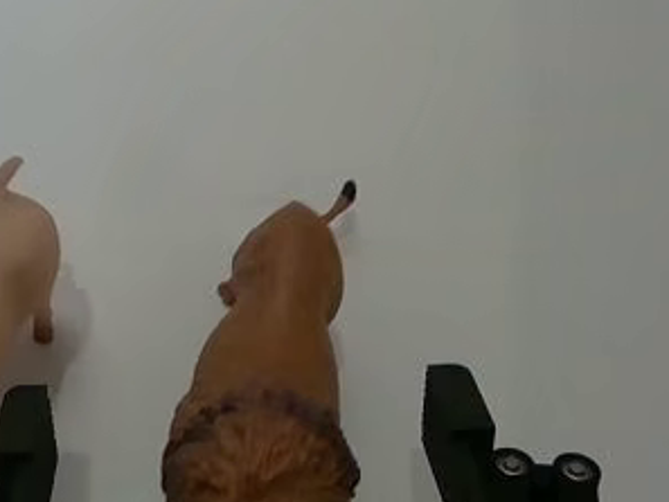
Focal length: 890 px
Straight-line distance, the white table at (577, 43) to the surface at (59, 187): 180 mm.
From where the picture was taken, the white table at (577, 43) is about 308 mm away.
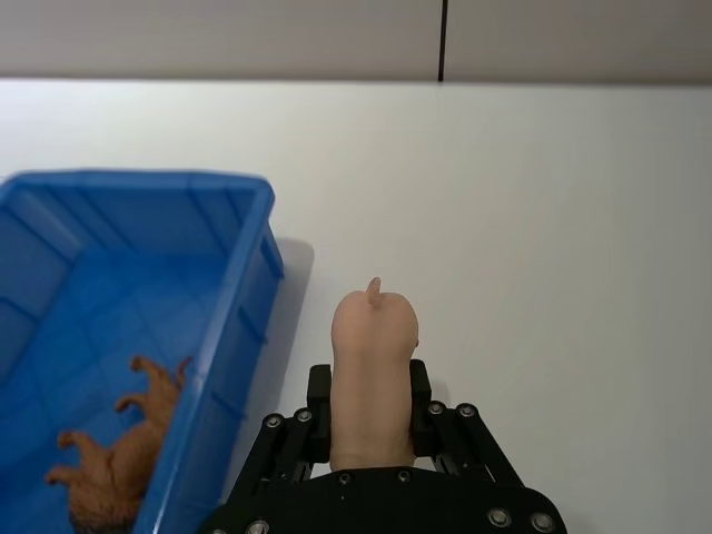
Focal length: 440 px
Straight-line distance, the surface at (670, 477) to the pale pink pig at (374, 356): 177 mm.
From where the picture was taken, the surface at (204, 505) is about 208 mm away.
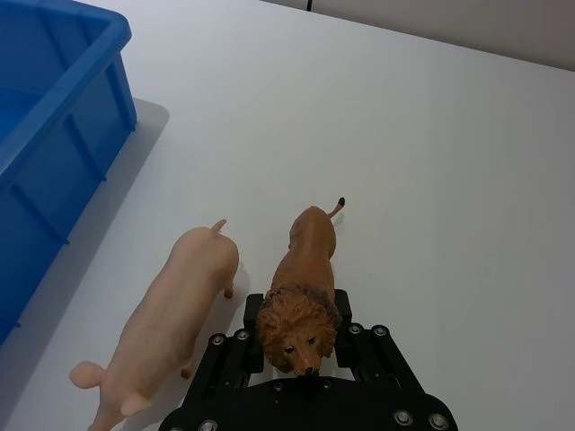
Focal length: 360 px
Straight-line distance, the pig at (175, 314) to the lion at (304, 270): 56 mm.
From where the picture was taken, the box at (90, 125) is about 200 mm away.
